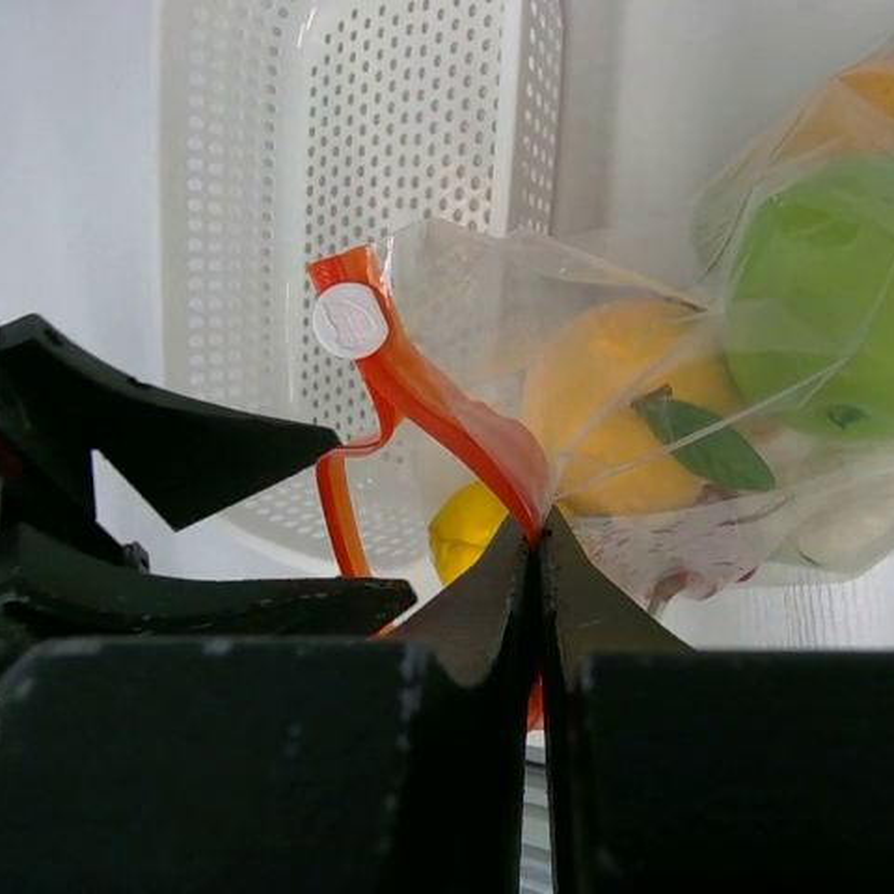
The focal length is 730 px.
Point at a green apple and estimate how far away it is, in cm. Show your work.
Location: (874, 270)
Endpoints: (858, 437), (884, 159)
Span in pixels = √((884 − 858)² + (437 − 159)²) = 279 px
Real span ≈ 11.8 cm
Distance = focal length × real span ÷ span in pixels = 730 × 11.8 ÷ 279 = 30.9 cm
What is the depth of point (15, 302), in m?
0.66
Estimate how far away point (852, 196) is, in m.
0.30
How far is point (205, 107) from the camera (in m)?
0.42
